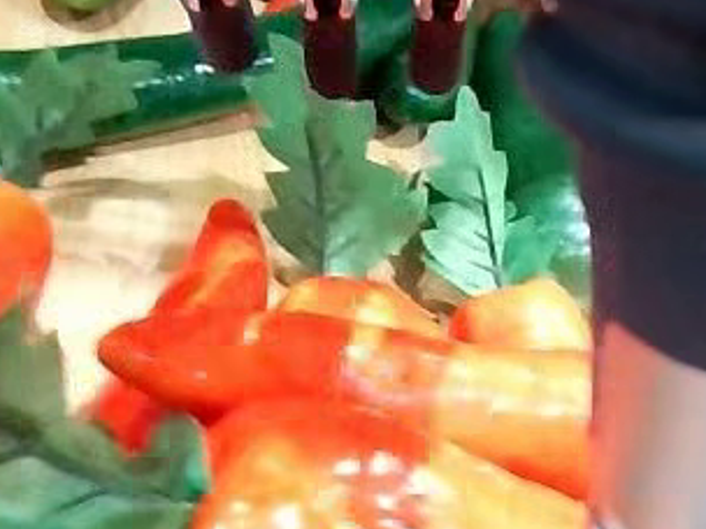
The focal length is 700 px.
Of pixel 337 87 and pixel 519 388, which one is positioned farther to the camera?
pixel 337 87

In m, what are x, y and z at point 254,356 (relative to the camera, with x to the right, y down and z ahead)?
(-0.018, 0.017, 0.136)

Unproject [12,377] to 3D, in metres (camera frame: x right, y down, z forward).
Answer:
(-0.054, 0.018, 0.118)

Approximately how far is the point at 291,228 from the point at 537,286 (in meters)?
0.075

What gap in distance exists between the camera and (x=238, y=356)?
5.31 inches

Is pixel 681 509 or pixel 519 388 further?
pixel 519 388

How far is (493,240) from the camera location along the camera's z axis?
0.228 meters

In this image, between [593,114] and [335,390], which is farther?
[335,390]

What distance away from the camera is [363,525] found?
0.105 meters

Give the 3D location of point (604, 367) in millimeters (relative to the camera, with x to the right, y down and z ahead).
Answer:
(26, 11, 71)

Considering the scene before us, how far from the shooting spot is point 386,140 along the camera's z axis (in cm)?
30.3

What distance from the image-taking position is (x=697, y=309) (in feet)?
0.192

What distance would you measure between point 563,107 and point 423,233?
0.173 metres

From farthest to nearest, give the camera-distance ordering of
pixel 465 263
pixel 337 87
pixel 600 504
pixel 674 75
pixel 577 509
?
pixel 465 263, pixel 337 87, pixel 577 509, pixel 600 504, pixel 674 75

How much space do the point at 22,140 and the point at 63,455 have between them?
0.344ft

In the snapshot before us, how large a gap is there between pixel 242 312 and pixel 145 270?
0.286 feet

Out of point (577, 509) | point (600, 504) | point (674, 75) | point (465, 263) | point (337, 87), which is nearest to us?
point (674, 75)

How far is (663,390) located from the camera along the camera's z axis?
64 millimetres

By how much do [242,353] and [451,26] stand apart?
8.5cm

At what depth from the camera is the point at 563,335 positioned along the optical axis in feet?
0.613

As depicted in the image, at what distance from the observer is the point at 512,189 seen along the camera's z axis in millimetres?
244

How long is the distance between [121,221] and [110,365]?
0.105 m

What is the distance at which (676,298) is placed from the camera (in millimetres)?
59
